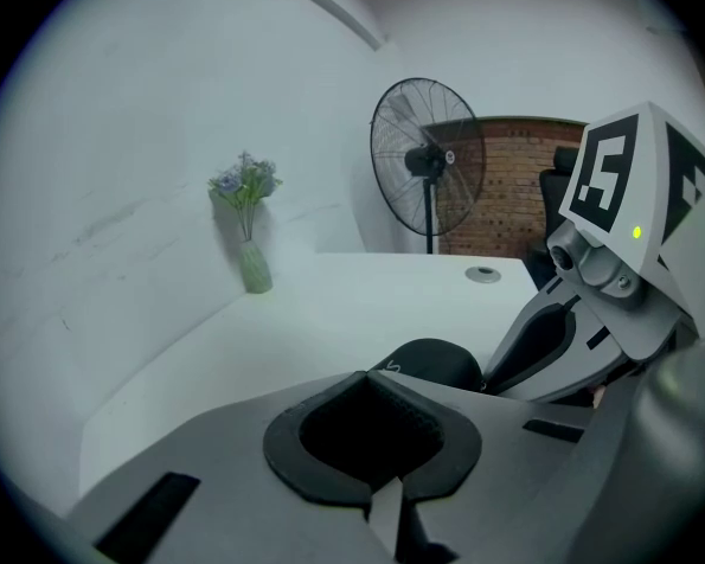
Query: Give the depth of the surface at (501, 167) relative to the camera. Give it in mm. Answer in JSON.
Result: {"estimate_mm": 1065}
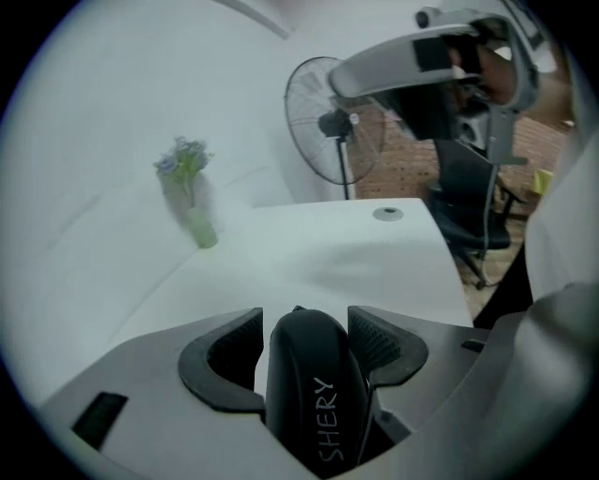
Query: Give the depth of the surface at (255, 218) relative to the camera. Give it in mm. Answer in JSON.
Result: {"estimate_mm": 469}
